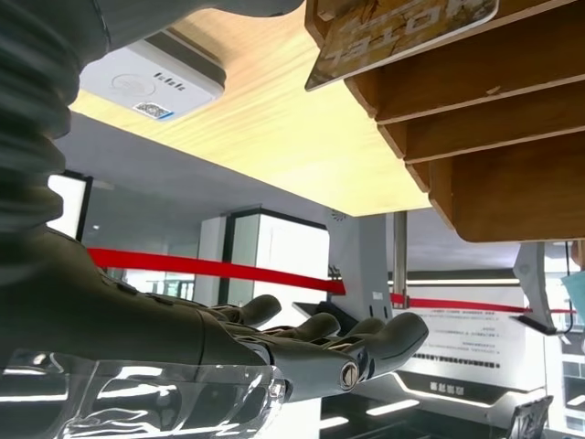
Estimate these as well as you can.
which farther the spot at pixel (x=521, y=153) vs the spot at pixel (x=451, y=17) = spot at pixel (x=521, y=153)
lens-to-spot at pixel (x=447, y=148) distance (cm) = 17
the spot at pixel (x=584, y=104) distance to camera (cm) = 14
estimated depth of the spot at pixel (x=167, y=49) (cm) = 27
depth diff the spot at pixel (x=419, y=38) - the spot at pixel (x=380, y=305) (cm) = -147
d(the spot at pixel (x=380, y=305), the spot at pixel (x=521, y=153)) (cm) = 145
